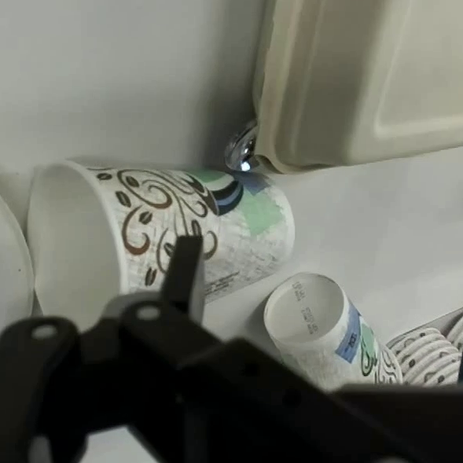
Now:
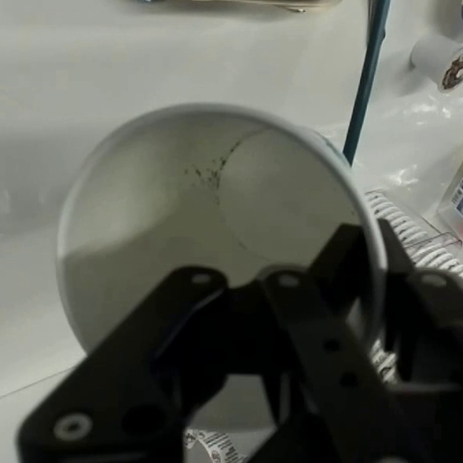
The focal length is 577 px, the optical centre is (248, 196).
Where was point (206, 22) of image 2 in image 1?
[301, 174]
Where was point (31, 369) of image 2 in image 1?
out of view
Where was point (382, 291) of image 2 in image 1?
on the gripper
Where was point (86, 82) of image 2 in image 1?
hidden
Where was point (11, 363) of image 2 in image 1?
out of view
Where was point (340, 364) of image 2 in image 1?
on the gripper
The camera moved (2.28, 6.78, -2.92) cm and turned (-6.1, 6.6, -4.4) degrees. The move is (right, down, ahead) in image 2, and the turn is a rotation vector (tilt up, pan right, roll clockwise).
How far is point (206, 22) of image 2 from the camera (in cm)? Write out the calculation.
Match in image 1: (301, 174)
Lens distortion: small
Corrected for the turn = (301, 174) rotated by (6.1, -6.6, 4.4) degrees = (238, 114)
Disparity in y = 114 - 22 = 92 px
Pixels from centre = 114 - 196 = -82 px
Depth = (focal length * move down - pixels from centre * move ahead) / disparity = (577 * 6.78 - (-82) * (-2.92)) / 92 = (3912.06 - 239.44) / 92 = 3672.62 / 92 = 39.9 cm
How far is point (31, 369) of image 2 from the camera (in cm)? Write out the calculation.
Match in image 1: out of view, so can't triangulate
Depth by eye ≈ 53.3 cm
